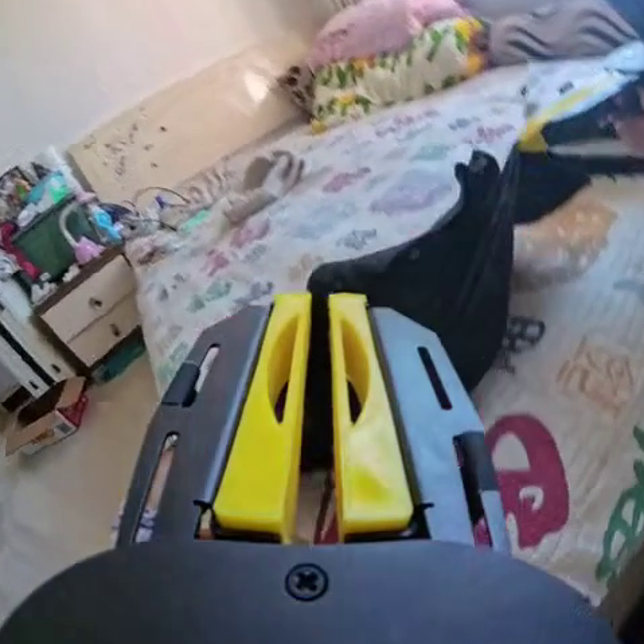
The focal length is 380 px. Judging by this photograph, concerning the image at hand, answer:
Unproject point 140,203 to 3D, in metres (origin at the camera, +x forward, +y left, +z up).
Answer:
(1.782, 0.958, 0.607)

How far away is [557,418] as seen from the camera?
0.271 m

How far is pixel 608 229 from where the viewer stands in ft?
1.263

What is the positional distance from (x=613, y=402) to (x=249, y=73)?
2701mm

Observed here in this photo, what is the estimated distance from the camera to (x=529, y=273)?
40.1 centimetres

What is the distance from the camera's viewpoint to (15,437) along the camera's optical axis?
1.587 meters

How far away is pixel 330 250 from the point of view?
66.9 cm

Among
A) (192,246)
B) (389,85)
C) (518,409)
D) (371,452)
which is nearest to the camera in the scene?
(371,452)

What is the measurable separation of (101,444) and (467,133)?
1785 millimetres

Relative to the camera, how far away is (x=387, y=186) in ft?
2.586

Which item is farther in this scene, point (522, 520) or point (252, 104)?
point (252, 104)

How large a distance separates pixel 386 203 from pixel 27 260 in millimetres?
1917

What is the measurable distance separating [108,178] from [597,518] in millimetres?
2496

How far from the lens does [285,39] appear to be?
2203 millimetres

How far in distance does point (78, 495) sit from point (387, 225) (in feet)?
5.041

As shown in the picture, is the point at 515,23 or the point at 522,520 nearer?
the point at 522,520

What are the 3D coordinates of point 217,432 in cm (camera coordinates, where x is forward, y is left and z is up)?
(7.7, 2.2, -2.4)

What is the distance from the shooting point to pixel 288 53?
7.363ft

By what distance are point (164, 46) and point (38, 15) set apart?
902 millimetres

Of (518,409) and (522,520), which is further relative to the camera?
(518,409)

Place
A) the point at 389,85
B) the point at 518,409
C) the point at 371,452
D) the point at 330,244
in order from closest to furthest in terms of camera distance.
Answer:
the point at 371,452 < the point at 518,409 < the point at 330,244 < the point at 389,85

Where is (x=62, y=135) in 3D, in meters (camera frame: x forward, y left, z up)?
(1.793, 1.600, 1.108)

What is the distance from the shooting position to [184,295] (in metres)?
0.879
